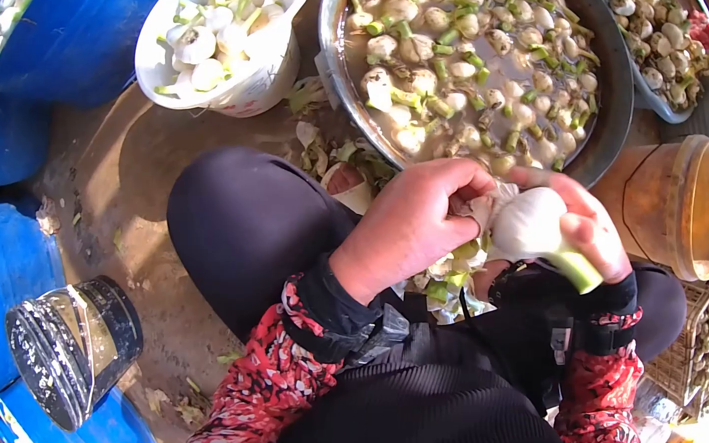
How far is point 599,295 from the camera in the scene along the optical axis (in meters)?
0.23

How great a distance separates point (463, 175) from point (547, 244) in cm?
8.7

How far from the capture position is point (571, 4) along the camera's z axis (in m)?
0.42

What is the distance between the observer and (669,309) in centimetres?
21.3

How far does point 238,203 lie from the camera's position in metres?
0.23

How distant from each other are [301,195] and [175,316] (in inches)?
25.60

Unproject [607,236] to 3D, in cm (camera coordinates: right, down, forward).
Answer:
(21.9, 1.3, 20.2)

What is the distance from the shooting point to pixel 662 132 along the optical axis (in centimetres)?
56.2

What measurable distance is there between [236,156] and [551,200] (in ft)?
0.83

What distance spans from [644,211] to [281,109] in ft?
2.54

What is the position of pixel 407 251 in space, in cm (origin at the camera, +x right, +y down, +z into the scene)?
(3.6, 2.0, 20.6)

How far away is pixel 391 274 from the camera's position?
0.21 m

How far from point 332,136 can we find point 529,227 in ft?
1.60

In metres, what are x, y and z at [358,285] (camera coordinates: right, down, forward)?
(0.002, 0.045, 0.212)

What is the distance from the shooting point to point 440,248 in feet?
0.70

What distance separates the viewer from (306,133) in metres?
0.60

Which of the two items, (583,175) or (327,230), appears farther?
(583,175)

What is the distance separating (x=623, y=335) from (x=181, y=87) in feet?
2.18

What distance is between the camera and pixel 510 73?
0.46m
